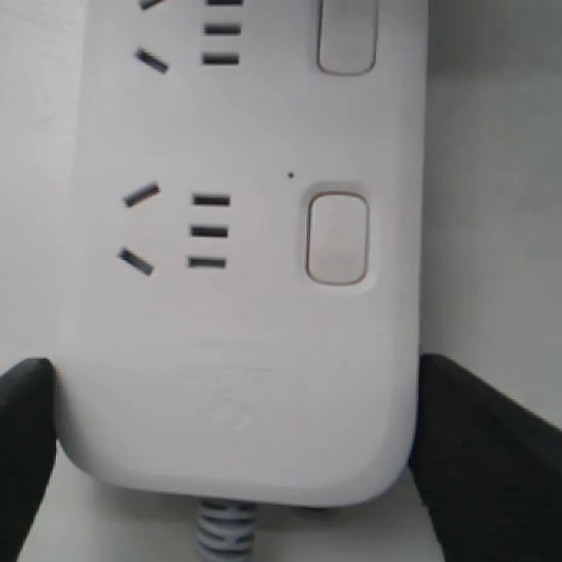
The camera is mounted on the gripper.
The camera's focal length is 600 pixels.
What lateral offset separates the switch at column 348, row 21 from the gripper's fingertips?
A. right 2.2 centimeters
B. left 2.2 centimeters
A.
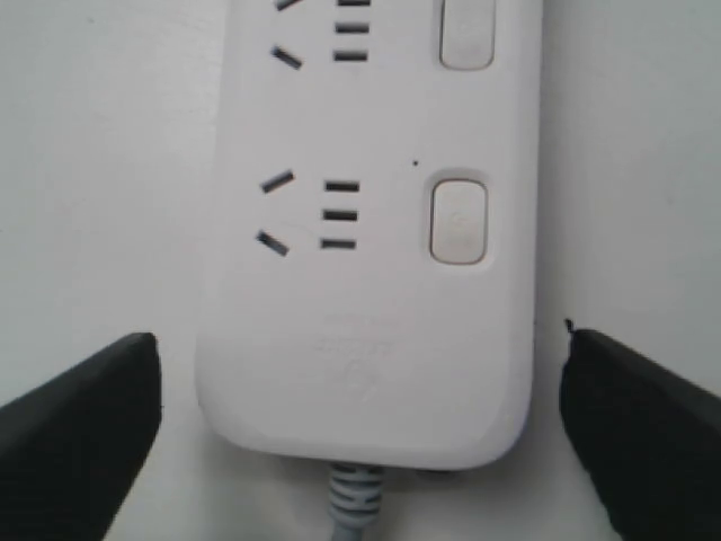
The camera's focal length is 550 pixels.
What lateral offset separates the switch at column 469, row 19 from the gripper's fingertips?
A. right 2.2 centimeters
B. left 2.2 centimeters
A.
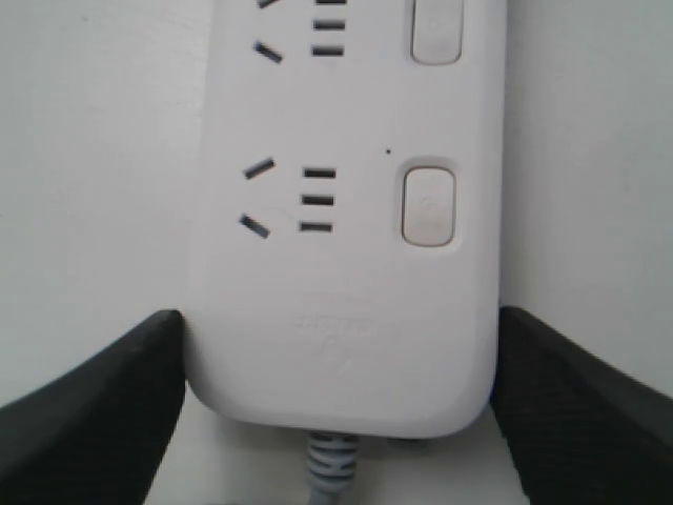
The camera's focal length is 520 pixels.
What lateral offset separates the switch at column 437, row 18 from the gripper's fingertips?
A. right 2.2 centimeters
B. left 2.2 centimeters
A.
